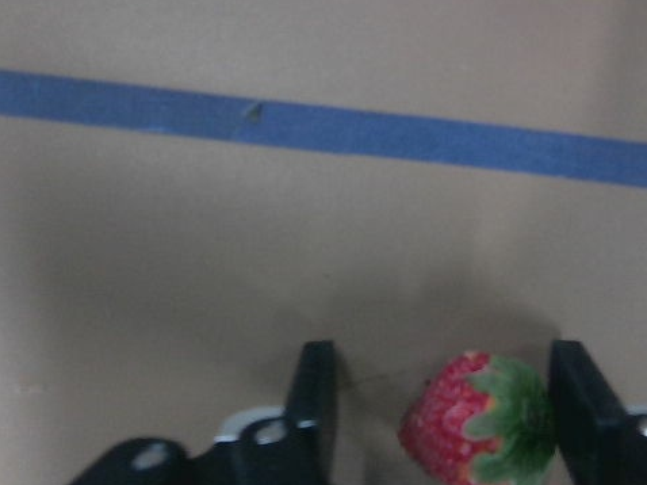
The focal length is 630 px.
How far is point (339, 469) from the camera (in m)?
0.161
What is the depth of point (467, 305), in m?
0.149
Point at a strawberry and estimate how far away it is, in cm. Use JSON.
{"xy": [478, 428], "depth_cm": 12.7}
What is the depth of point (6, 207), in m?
0.143
